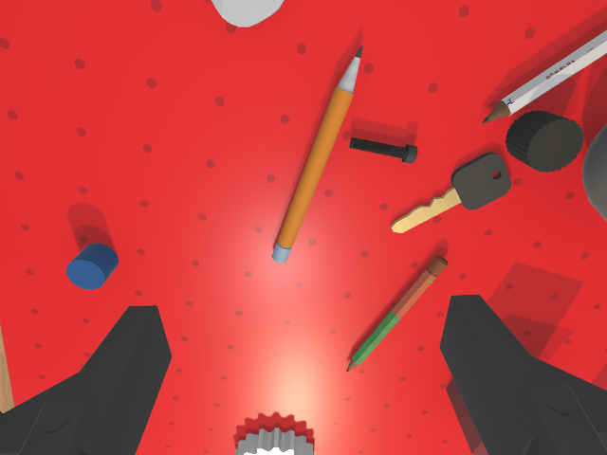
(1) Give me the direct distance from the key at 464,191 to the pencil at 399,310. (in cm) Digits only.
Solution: 7
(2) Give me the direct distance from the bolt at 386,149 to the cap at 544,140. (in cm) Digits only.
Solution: 6
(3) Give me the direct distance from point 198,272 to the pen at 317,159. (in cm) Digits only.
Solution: 9
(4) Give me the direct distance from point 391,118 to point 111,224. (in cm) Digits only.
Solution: 14
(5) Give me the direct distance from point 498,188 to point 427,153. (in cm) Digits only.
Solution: 4
